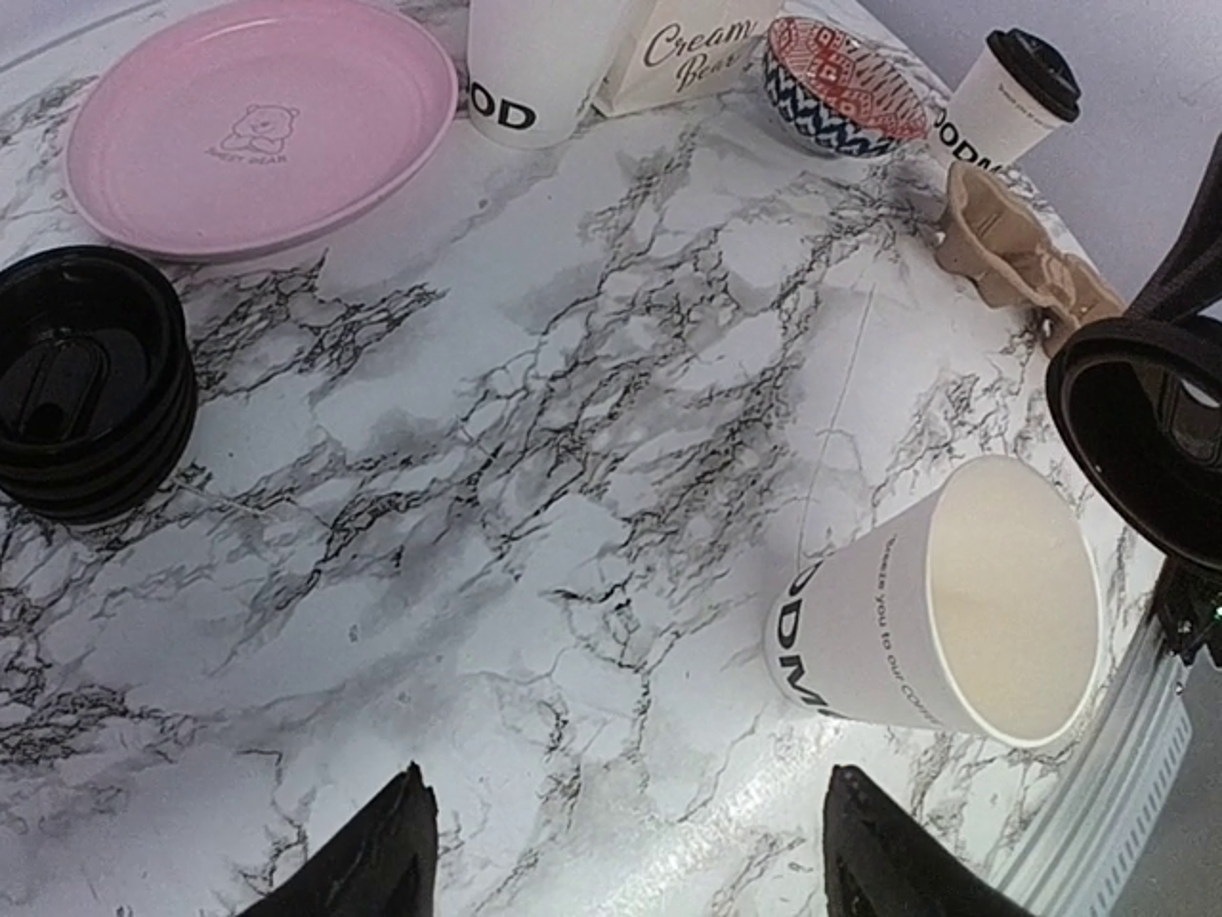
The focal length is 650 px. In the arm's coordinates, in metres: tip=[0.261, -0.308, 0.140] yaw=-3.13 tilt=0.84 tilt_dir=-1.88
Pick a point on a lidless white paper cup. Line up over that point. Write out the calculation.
Lidless white paper cup: at (995, 602)
Spot straight below the gripper: (509, 749)
Error right in the image ≈ 0.161 m
Error up in the image ≈ 0.042 m
Image right, in the arm's axes = (cos(yaw), sin(yaw)) = (cos(-3.13), sin(-3.13)) = (-1.000, -0.012)
Image up, in the arm's axes = (-sin(yaw), cos(yaw)) = (0.012, -1.000)
Move = error right × image right + error up × image up = 0.161 × (-1.000, -0.012) + 0.042 × (0.012, -1.000) = (-0.160, -0.044) m
Goal = tip + move = (0.261, -0.308) + (-0.160, -0.044) = (0.101, -0.352) m
Distance to move = √((-0.160)² + (-0.044)²) = 0.166 m
Lined up already (within 0.02 m)? 0.166 ≥ 0.02, so no
